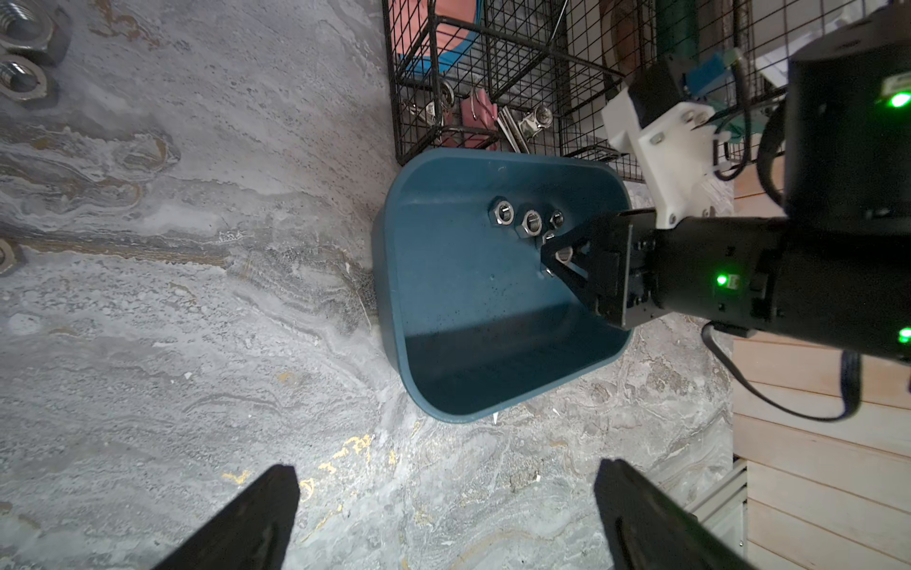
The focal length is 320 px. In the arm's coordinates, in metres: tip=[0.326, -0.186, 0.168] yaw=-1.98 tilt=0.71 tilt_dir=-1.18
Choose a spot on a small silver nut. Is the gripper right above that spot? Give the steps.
Small silver nut: at (501, 212)
Going straight down, the gripper lands at: (338, 371)
Error right in the picture ≈ 0.139 m
Error up in the picture ≈ 0.120 m
Picture right, in the arm's axes = (cos(yaw), sin(yaw)) = (cos(-1.98), sin(-1.98)) = (-0.398, -0.917)
Picture up, in the arm's axes = (-sin(yaw), cos(yaw)) = (0.917, -0.398)
Move = error right * picture right + error up * picture up = 0.139 * (-0.398, -0.917) + 0.120 * (0.917, -0.398) = (0.055, -0.175) m
Target = tip + move = (0.326, -0.186) + (0.055, -0.175) = (0.381, -0.361) m
Distance to move = sqrt(0.055^2 + (-0.175)^2) = 0.183 m
Lined up (within 0.02 m)? 0.183 >= 0.02, so no
